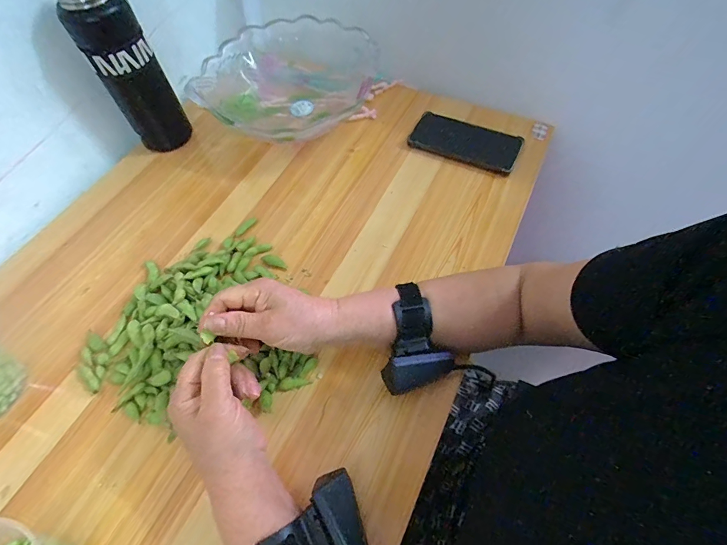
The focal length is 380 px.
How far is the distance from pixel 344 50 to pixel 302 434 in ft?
2.023

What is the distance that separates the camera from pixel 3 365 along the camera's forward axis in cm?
39.2

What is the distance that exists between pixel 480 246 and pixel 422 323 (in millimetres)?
187

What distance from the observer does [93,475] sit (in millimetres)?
367

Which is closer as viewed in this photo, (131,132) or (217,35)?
(131,132)

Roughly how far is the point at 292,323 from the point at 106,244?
34.5cm

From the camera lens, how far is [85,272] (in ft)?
1.609

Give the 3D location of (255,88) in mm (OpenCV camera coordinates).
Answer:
(-186, -317, 651)

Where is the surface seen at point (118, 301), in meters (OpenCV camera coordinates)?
(-0.312, 0.037, 0.480)

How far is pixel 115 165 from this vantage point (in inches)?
23.61

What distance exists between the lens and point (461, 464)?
477mm

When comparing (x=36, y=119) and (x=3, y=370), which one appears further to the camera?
(x=36, y=119)

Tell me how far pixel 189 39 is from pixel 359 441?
2.280ft

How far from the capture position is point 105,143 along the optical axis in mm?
579

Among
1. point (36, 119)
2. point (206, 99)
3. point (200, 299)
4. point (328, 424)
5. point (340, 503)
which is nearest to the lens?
point (340, 503)

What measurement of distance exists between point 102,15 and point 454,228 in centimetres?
51.0

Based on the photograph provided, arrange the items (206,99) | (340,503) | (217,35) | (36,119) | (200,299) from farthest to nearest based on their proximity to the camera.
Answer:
1. (217,35)
2. (206,99)
3. (36,119)
4. (200,299)
5. (340,503)

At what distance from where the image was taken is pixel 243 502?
0.283m

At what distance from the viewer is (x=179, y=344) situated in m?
0.410

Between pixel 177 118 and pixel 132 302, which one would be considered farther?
pixel 177 118

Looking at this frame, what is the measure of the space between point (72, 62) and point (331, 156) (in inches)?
14.27

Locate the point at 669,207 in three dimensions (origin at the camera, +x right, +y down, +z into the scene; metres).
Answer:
(0.314, -0.067, 0.387)

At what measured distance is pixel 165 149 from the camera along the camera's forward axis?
0.613 m
